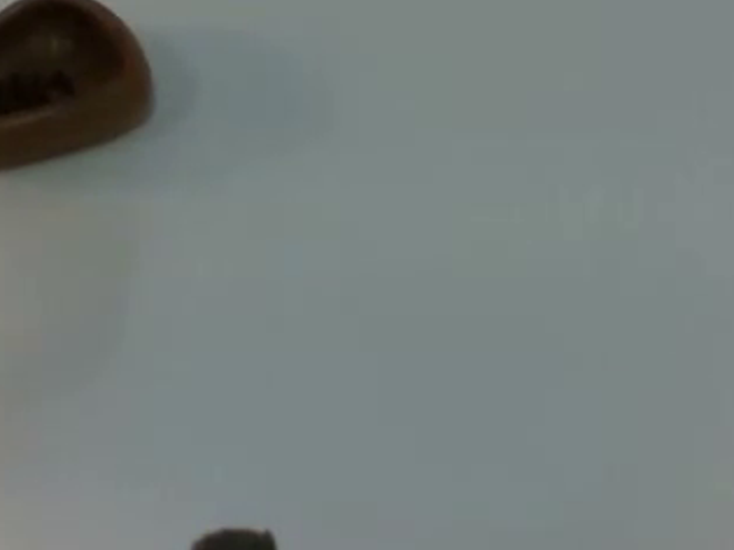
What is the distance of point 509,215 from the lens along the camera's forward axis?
513 mm

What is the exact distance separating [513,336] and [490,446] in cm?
4.4

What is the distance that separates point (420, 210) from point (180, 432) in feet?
0.40

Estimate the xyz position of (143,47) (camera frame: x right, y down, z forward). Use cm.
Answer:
(-9.2, -9.3, 57.9)

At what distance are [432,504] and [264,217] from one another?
0.13m

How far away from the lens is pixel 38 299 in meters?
0.50

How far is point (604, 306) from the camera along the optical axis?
19.11 inches

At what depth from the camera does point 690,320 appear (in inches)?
18.88

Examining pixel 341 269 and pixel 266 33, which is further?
pixel 266 33

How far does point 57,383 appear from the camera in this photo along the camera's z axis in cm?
47.4

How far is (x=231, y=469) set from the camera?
45.1cm

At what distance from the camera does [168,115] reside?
553 millimetres

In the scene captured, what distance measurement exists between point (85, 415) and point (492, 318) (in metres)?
0.14

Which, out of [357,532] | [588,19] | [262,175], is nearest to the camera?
[357,532]

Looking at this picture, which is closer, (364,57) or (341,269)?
(341,269)

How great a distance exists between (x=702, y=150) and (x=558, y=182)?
56mm

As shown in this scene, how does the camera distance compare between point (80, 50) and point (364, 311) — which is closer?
point (364, 311)

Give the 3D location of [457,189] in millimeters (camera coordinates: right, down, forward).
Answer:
(33, -31, 522)

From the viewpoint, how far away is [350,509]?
440 millimetres

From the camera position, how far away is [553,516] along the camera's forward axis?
435mm

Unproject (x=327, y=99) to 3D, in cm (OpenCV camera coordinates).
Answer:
(-1.6, -6.9, 55.5)

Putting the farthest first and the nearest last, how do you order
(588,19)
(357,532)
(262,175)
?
(588,19)
(262,175)
(357,532)

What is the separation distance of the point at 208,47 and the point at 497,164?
0.438 ft
